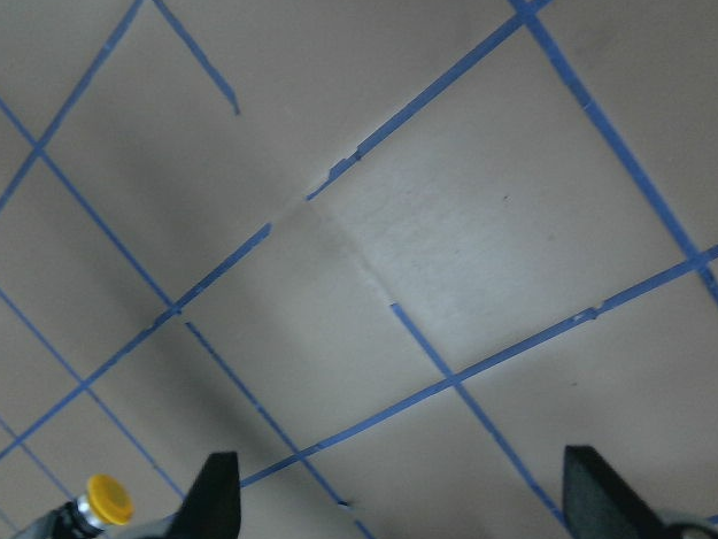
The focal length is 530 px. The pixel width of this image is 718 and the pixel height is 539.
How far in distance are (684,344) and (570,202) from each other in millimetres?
163

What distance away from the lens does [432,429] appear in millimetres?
590

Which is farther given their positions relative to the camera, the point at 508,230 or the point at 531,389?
the point at 531,389

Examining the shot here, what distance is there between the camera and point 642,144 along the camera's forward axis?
41.6cm

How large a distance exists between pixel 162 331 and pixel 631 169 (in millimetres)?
545

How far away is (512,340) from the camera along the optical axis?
1.700ft

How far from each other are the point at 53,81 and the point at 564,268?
21.97 inches

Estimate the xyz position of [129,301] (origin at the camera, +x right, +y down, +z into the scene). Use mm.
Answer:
(-287, 40, 665)

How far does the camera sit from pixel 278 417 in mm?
657

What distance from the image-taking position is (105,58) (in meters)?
0.541

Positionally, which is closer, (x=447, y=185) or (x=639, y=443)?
(x=447, y=185)

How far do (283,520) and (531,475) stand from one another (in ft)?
1.153

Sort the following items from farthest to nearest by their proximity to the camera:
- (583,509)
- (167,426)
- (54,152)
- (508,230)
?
(167,426) > (54,152) > (508,230) > (583,509)

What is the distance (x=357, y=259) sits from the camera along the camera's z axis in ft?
1.761

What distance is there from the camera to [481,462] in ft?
1.924

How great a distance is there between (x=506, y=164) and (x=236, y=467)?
37.7 cm

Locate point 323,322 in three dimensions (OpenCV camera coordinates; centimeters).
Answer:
(-3.9, 5.7, 58.0)

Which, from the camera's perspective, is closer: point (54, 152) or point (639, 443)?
point (639, 443)

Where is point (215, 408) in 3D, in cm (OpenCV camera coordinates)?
(-18.5, 18.0, 68.9)

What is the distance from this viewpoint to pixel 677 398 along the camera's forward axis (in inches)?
19.24

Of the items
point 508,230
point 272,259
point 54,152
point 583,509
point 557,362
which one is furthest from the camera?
point 54,152

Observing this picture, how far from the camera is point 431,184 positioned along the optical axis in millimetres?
483

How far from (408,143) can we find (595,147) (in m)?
0.154
